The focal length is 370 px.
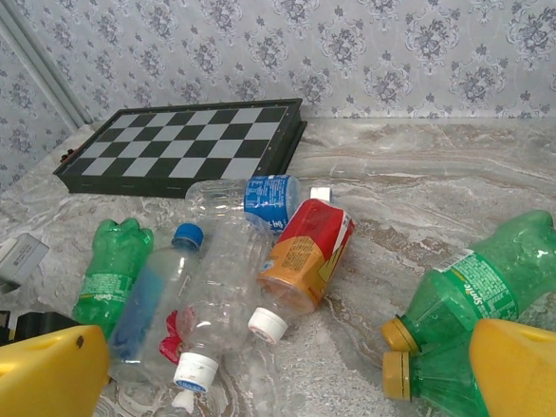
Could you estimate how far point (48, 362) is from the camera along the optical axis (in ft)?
0.24

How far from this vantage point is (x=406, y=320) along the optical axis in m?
0.28

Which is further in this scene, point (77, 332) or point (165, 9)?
point (165, 9)

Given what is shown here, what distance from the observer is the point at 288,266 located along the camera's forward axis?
12.42 inches

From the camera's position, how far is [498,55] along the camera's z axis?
445mm

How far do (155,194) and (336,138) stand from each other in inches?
10.52

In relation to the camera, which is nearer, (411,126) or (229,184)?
(229,184)

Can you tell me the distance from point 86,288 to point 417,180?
14.44 inches

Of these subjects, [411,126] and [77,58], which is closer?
[411,126]

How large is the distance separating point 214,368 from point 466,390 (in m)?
0.18

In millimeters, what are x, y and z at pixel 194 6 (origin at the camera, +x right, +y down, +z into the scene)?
(-123, -300, 542)

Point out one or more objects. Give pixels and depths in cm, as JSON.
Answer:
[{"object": "checkerboard", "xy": [184, 143], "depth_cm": 53.5}, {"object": "orange bottle", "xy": [307, 252], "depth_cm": 32.1}]

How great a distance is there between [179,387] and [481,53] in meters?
0.50

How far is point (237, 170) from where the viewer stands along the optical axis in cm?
45.8

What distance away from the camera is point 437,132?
482 millimetres

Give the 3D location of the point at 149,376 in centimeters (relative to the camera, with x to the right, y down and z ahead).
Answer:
(-10.7, 14.0, 31.1)

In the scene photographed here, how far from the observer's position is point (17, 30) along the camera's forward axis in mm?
682

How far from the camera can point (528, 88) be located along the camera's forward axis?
1.510 feet
